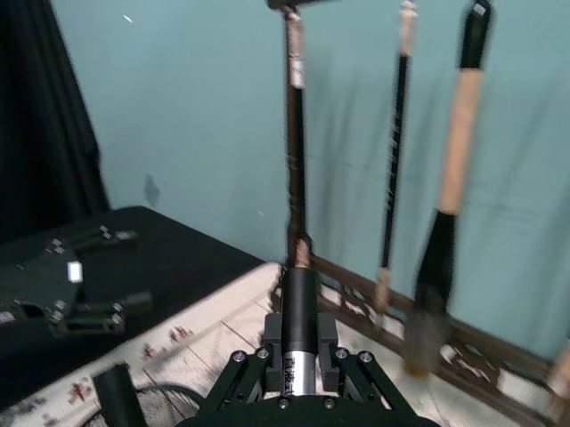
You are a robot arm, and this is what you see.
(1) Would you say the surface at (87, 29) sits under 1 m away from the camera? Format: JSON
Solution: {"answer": true}
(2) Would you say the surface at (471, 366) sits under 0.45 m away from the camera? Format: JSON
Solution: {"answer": true}
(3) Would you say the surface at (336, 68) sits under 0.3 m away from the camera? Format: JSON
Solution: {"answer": false}
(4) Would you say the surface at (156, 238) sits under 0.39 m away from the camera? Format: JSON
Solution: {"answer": false}
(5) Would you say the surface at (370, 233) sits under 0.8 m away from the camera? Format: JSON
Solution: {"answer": true}
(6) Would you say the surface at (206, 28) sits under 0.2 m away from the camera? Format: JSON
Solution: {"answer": false}
